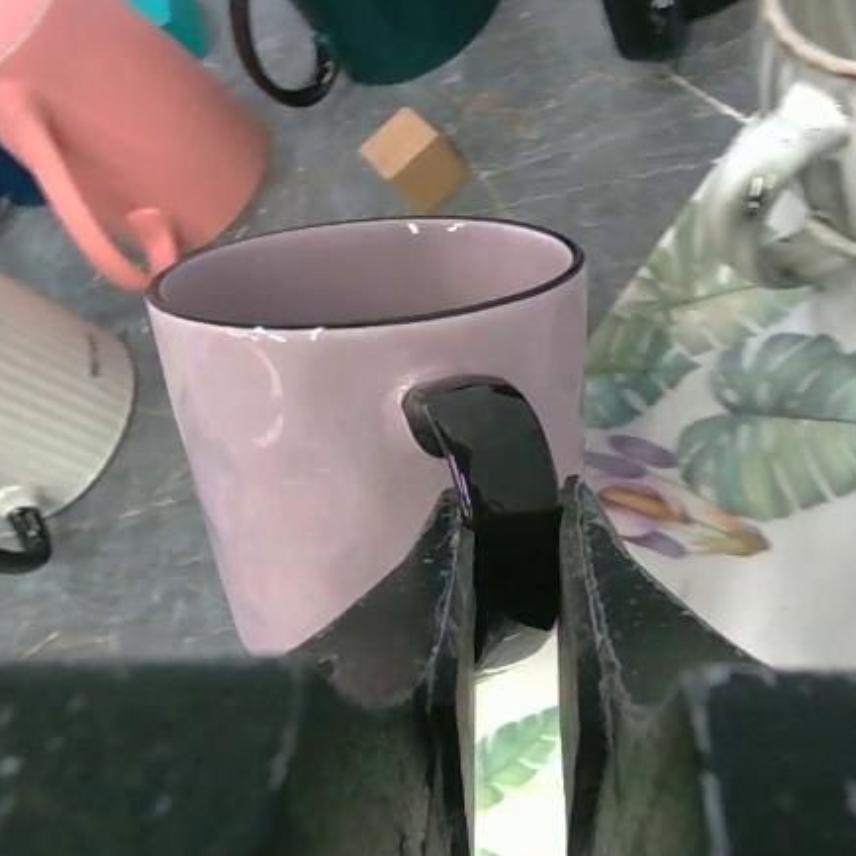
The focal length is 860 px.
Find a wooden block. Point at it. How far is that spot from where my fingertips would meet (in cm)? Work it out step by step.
Where the fingertips would meet: pixel (522, 504), depth ~ 15.0 cm
Wooden block: pixel (410, 157), depth ~ 30.9 cm
Forward = object depth - fingertip depth = 30.9 - 15.0 = 15.9 cm
Right of the fingertips ~ -4.2 cm
Down from the fingertips ~ -10.7 cm
Distance = sqrt(forward**2 + right**2 + down**2) = sqrt(15.9**2 + (-4.2)**2 + (-10.7)**2) = 19.6 cm
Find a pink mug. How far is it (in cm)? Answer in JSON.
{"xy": [137, 139], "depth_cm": 33.1}
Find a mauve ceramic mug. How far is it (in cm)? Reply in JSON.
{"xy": [370, 341], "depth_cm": 13.8}
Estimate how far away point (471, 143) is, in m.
0.334
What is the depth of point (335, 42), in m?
0.351
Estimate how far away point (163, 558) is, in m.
0.315
